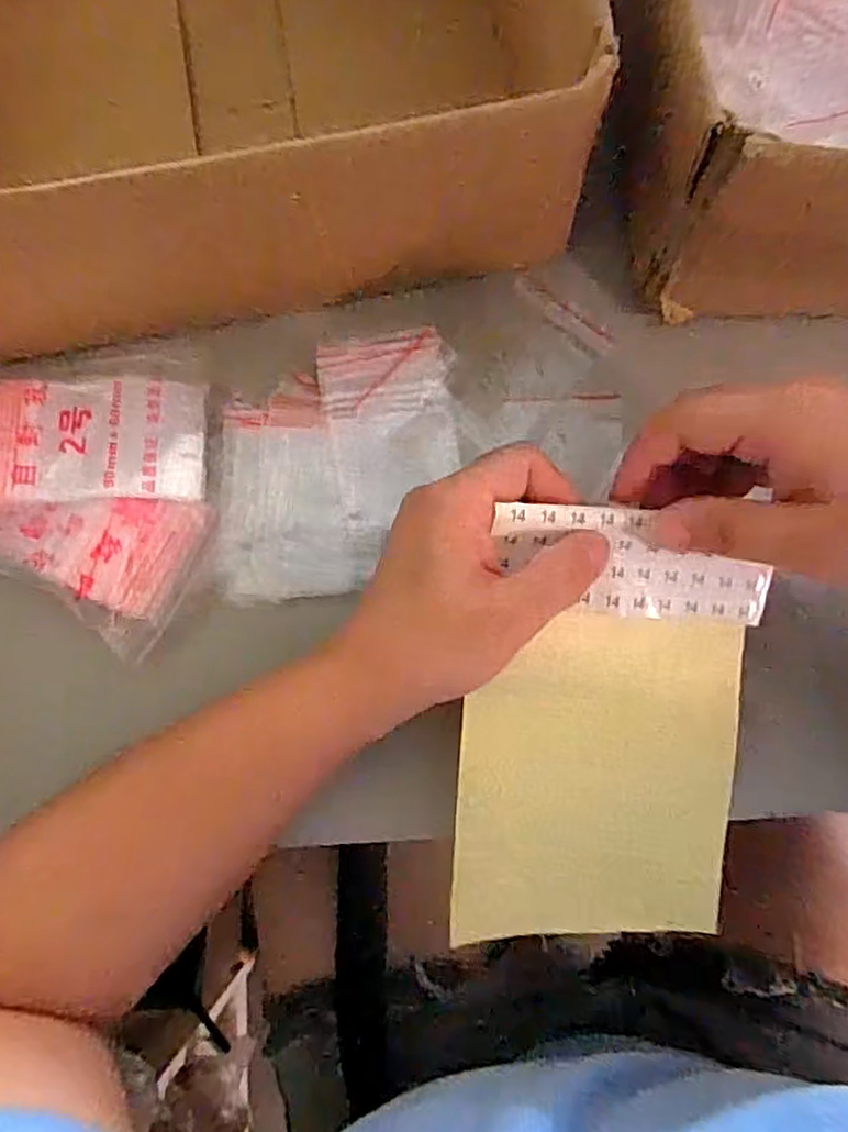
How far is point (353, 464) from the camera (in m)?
0.359
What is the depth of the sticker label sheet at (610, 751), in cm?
31.4
